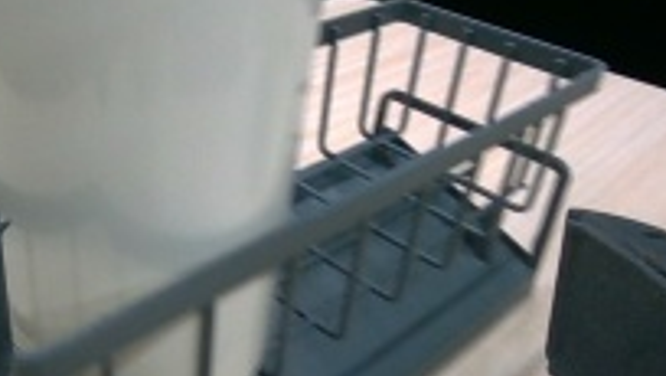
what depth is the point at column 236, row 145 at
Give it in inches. Roughly 5.5 in from the viewpoint.
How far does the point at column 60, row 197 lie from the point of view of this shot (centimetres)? Approximately 13.2 cm.
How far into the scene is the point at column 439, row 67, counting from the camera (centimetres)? About 54.5 cm from the camera.
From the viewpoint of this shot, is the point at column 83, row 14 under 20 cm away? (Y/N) Y
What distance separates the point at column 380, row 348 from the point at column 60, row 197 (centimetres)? Around 14.9 cm.
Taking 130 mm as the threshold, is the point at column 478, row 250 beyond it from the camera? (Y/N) Y
